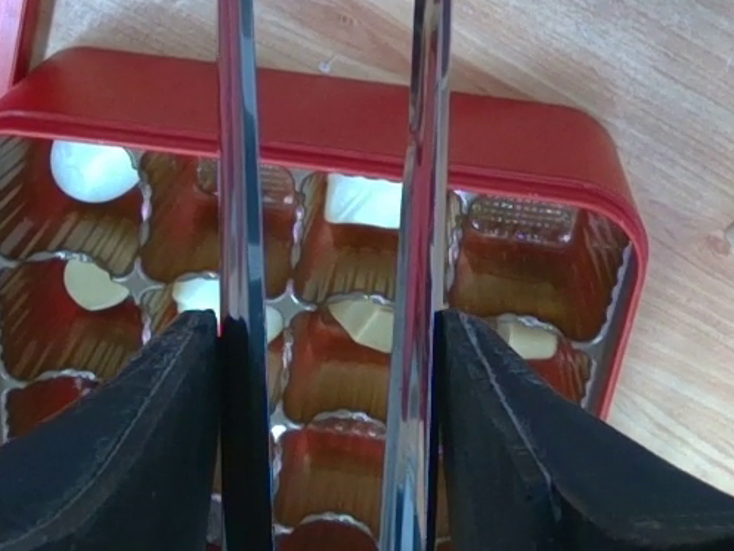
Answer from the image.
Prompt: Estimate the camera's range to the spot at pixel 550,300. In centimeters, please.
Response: 28.1

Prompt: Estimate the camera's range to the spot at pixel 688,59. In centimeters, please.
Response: 27.0

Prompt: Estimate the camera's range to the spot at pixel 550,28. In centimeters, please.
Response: 26.9

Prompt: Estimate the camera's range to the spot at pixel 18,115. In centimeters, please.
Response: 23.8

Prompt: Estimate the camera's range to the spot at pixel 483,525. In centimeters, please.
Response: 9.5

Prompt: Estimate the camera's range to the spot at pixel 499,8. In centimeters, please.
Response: 26.7

